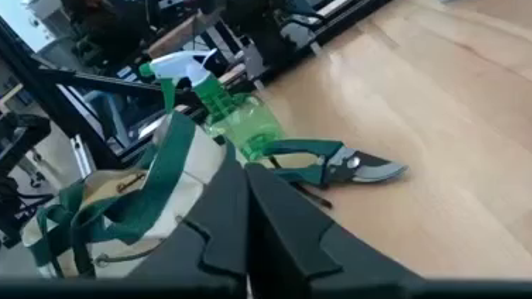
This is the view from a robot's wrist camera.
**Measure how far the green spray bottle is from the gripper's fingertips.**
442 mm

